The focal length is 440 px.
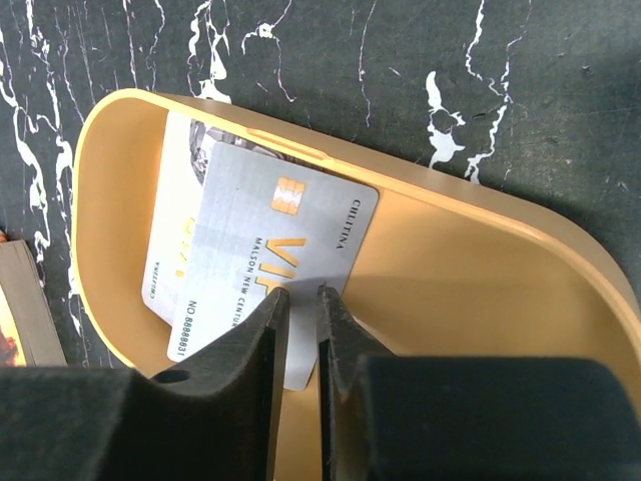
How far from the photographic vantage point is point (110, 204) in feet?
0.566

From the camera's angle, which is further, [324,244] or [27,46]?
[27,46]

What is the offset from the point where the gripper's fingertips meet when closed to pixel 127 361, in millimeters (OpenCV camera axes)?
(-67, 27, 16)

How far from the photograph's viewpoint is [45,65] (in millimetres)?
243

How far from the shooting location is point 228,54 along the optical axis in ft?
0.555

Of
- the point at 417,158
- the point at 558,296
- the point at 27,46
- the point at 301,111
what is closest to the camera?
the point at 558,296

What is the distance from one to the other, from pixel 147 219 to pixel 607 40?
0.166 m

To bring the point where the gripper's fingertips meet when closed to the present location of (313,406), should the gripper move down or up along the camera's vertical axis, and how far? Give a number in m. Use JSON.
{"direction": "down", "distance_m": 0.045}

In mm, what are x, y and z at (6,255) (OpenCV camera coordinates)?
(-205, 10, 282)

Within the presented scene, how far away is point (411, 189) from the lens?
9.4cm

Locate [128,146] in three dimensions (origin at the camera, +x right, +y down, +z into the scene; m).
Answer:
(-0.072, -0.035, 0.164)

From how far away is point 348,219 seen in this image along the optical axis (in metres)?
0.136

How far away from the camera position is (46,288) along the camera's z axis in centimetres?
28.9

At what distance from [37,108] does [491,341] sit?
0.275 m

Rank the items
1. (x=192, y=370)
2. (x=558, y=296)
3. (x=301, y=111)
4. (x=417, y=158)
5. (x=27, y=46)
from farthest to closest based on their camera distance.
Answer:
(x=27, y=46), (x=301, y=111), (x=417, y=158), (x=558, y=296), (x=192, y=370)

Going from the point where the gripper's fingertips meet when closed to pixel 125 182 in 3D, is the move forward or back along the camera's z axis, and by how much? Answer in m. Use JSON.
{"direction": "forward", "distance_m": 0.023}

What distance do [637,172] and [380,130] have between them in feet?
0.232

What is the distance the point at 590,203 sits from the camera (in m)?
0.112

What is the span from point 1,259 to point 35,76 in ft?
0.387

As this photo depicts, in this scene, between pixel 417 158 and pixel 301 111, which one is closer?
pixel 417 158

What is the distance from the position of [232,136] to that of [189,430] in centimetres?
10.0

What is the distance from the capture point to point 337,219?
137 millimetres

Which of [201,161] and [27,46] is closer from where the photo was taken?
[201,161]

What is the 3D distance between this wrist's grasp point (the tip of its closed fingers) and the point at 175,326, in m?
0.050

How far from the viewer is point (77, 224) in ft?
0.552

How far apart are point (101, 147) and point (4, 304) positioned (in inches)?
7.41

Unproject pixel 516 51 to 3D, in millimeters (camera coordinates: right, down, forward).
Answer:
(52, -50, 115)
